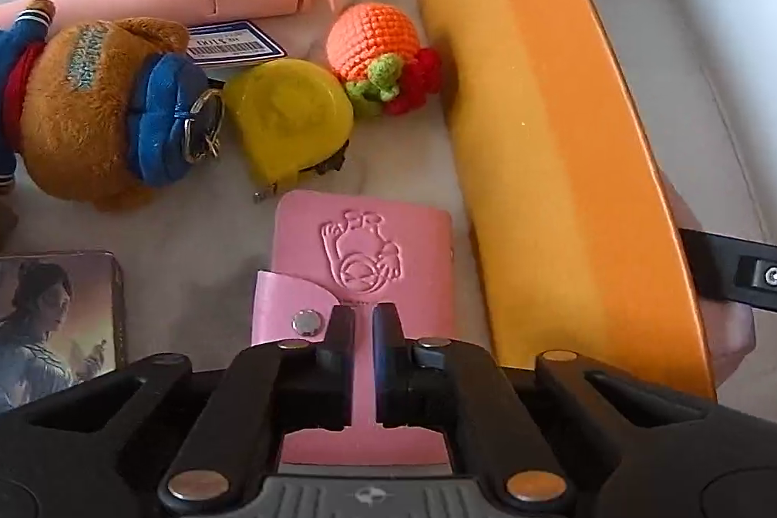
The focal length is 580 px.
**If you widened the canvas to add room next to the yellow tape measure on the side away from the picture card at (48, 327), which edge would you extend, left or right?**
right

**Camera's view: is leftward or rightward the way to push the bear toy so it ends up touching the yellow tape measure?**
rightward

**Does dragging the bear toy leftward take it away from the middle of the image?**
yes

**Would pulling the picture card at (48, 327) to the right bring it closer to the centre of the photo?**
yes

